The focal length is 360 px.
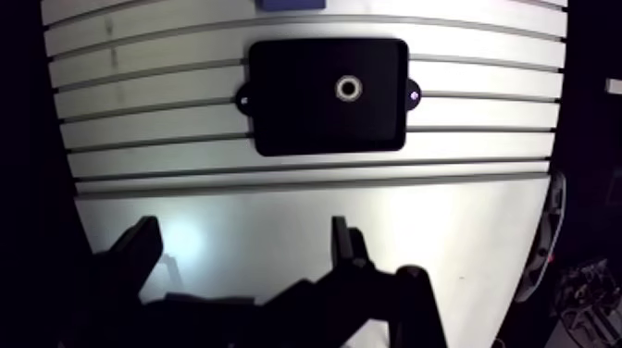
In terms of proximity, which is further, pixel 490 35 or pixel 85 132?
pixel 85 132

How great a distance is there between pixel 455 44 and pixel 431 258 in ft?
1.12

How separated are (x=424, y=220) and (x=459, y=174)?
9.0 cm

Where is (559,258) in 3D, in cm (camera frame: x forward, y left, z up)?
(183.1, -163.0, -48.5)

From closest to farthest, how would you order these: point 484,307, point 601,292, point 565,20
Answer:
point 565,20, point 484,307, point 601,292

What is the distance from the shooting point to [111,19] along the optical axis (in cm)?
39.3

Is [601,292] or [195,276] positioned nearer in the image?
[195,276]

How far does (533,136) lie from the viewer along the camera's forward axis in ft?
1.58

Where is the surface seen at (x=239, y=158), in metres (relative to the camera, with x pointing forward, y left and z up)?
(0.487, 0.094, 0.035)

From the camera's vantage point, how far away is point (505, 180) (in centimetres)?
50.1

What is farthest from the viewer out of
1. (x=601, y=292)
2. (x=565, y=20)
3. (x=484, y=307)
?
(x=601, y=292)

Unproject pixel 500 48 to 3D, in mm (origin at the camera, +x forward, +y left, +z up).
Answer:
(424, -274, 192)

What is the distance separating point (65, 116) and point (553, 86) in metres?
0.76

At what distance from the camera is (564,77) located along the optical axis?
447 mm

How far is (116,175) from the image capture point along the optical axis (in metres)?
0.49

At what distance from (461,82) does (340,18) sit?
18.9 centimetres

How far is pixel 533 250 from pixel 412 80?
0.41 m

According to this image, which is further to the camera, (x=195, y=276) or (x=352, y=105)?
(x=195, y=276)

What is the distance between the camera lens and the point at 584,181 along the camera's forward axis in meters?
1.61

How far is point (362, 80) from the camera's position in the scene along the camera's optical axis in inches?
17.21

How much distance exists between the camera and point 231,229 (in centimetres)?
52.2

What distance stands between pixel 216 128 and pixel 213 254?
20.1 cm

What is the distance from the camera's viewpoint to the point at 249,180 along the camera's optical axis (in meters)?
0.50
